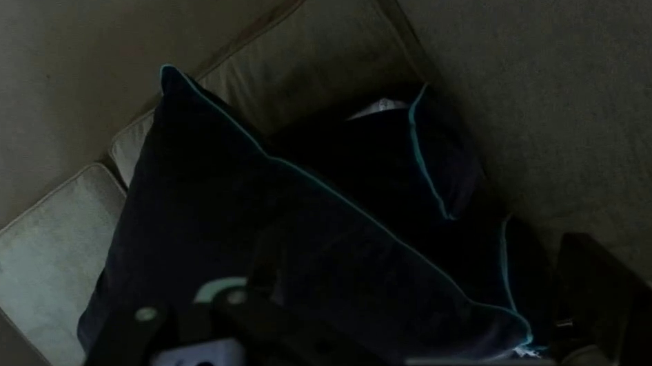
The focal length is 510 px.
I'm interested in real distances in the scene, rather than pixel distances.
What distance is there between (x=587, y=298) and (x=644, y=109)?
0.47 metres

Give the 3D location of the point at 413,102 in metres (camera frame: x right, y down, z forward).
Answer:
(0.094, -0.086, 0.543)

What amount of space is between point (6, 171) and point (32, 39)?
53.4cm

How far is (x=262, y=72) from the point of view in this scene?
70.4 cm

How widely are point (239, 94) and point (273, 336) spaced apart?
65.9 centimetres

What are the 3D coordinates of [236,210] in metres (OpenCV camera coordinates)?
(-0.086, 0.027, 0.488)

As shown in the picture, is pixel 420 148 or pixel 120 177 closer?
pixel 420 148

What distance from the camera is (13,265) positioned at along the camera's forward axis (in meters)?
1.08

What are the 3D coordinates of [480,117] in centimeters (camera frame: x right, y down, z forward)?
(18.4, -7.8, 60.5)

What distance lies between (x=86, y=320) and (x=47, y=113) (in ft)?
3.84

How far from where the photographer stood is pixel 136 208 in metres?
0.54

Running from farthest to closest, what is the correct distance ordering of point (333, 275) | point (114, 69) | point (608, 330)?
point (114, 69), point (333, 275), point (608, 330)

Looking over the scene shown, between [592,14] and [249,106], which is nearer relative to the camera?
[592,14]

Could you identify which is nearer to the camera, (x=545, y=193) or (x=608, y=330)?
(x=608, y=330)

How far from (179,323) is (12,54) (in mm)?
1765

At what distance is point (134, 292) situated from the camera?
1.809ft

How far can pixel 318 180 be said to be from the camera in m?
0.49

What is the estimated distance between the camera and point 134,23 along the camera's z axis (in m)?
1.32

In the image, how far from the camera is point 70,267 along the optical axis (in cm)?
102.0

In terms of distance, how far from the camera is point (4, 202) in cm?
183.4

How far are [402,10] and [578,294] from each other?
20.50 inches

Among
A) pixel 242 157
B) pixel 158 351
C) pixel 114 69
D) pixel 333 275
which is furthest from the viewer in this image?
pixel 114 69

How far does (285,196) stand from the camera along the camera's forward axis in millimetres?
481
